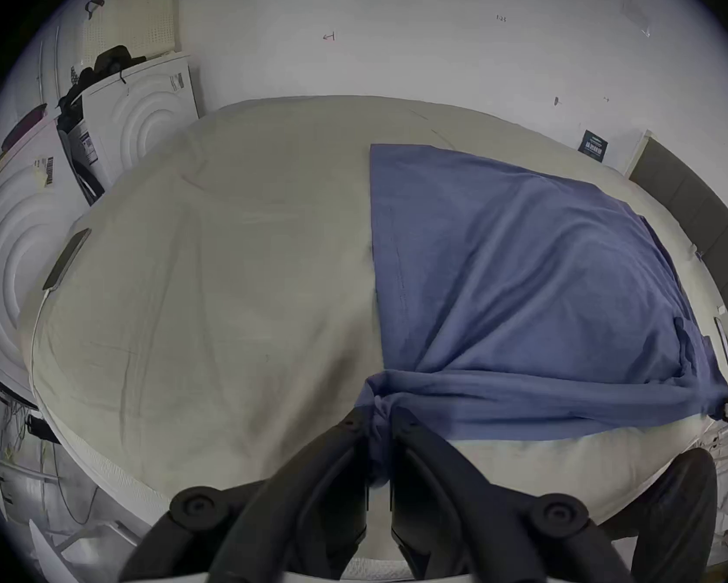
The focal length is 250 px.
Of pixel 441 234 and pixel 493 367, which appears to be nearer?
pixel 493 367

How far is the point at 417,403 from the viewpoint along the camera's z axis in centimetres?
13.6

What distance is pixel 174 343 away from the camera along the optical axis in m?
0.160

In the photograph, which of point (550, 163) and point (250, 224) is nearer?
point (250, 224)

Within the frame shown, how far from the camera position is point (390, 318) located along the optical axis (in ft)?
0.580

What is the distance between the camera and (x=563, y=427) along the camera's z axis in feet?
0.417

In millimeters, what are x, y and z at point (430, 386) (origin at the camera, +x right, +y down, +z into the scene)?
(40, 58, 141)

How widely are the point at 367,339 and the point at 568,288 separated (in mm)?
206

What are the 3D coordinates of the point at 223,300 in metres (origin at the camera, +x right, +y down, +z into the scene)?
(-0.115, 0.006, 0.182)

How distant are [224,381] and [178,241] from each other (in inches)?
7.11

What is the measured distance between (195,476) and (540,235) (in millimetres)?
393

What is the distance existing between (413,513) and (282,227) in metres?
0.240

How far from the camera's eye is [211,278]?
19.5 centimetres

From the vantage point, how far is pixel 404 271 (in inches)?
7.91

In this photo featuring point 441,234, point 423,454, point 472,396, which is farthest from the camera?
point 441,234

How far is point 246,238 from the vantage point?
0.730ft

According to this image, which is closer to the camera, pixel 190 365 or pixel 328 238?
pixel 190 365

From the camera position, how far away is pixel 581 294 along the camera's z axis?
0.612 feet

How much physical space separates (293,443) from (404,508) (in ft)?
0.275

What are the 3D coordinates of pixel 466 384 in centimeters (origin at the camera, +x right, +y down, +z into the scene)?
(6.5, 5.9, 13.9)

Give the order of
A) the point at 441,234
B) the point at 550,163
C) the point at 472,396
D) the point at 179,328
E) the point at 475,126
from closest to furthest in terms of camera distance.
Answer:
the point at 472,396 → the point at 179,328 → the point at 441,234 → the point at 550,163 → the point at 475,126

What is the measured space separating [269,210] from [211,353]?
6.25 inches

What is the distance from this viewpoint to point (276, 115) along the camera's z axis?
0.540 meters
